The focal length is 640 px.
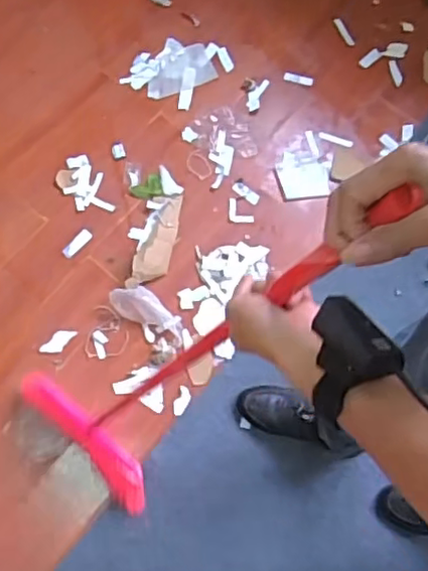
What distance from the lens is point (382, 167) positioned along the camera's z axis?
422mm

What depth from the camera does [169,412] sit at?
1.379 meters

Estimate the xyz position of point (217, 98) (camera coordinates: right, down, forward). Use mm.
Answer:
(6, -492, 1642)

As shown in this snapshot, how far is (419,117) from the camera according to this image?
1669mm

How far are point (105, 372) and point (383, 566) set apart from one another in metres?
0.678

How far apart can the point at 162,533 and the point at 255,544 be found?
0.185 metres

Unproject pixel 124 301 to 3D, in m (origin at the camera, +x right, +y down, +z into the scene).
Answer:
(-0.203, 0.034, 1.418)

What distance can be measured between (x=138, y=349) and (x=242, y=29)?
917mm

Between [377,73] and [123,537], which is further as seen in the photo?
[377,73]

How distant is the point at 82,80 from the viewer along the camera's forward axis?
1.589 metres

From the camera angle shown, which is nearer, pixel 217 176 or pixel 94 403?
pixel 94 403

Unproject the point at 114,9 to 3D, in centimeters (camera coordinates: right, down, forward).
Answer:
(-27.0, -74.9, 166.1)

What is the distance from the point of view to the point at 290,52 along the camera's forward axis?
5.551 ft

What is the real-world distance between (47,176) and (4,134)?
0.157 metres

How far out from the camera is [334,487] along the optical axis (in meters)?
1.329

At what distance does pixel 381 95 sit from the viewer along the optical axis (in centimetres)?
168.1

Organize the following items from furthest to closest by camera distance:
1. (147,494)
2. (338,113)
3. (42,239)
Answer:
(338,113) → (42,239) → (147,494)

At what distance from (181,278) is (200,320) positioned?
0.106m

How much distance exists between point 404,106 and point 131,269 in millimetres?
839

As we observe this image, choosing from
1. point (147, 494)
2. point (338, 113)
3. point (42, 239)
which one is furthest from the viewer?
point (338, 113)

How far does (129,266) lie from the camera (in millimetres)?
1465

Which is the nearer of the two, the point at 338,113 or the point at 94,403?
the point at 94,403

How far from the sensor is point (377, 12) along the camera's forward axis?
69.26 inches
